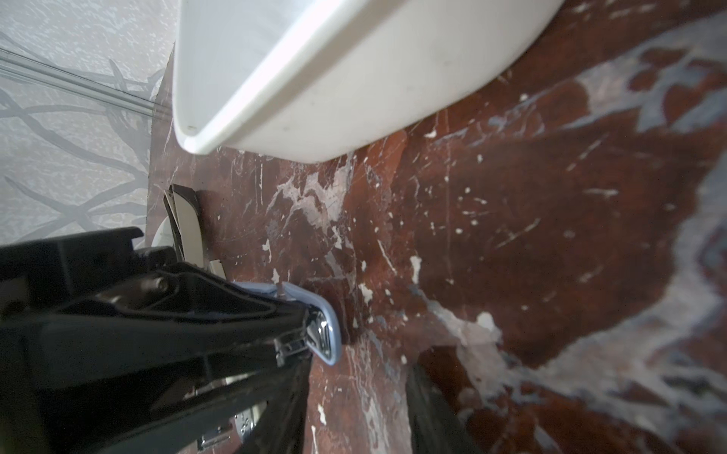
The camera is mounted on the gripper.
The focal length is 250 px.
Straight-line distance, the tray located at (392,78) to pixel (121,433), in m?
0.137 m.
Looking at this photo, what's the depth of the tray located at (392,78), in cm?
6.9 cm.
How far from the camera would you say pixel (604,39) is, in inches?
2.6 in.
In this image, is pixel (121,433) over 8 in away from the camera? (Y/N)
N.
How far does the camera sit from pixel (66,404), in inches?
3.3 in.
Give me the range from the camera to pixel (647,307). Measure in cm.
5.9 cm.
